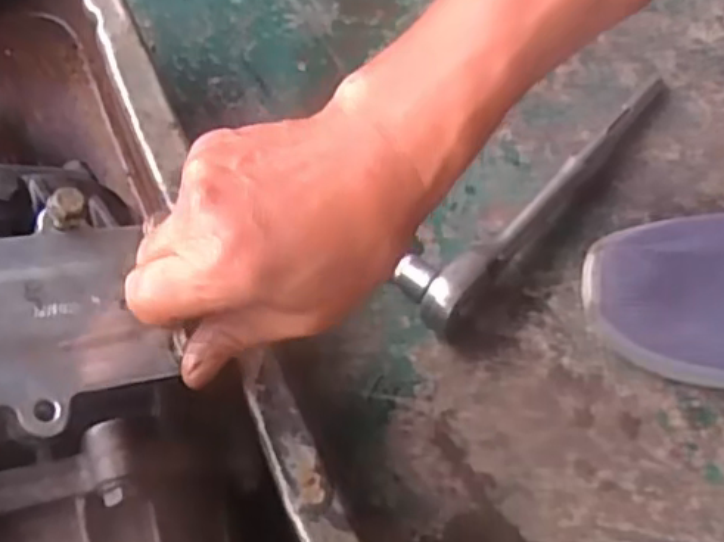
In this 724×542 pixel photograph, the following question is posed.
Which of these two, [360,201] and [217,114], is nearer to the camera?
[360,201]

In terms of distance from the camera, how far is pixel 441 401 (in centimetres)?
51.3

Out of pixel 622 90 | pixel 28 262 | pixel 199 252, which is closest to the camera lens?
pixel 199 252

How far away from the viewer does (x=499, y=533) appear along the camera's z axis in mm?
490

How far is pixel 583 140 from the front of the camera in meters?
0.589

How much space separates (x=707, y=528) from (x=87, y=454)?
0.346 m

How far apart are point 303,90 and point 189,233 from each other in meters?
0.306

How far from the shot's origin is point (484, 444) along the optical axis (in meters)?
0.507

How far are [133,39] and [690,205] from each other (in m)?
0.369

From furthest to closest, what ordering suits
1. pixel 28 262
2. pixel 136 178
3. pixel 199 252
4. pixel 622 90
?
pixel 622 90 → pixel 136 178 → pixel 28 262 → pixel 199 252

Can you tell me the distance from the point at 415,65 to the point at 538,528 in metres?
0.286

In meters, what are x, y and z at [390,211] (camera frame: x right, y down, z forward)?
(0.009, -0.022, 0.318)

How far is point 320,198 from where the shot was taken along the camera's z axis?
30.8 cm

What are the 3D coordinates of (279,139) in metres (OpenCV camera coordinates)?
(-0.032, -0.051, 0.322)

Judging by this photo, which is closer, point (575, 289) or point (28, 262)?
point (28, 262)

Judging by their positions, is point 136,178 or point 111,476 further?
point 136,178

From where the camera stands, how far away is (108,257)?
1.193 feet

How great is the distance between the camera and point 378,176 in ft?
1.038

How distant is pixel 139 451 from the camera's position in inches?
13.39

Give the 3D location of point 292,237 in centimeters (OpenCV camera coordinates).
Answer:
(-2.5, -1.2, 30.1)

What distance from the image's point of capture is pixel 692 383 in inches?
20.98

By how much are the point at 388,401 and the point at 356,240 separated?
0.219 m

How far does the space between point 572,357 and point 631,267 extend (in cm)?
6.4
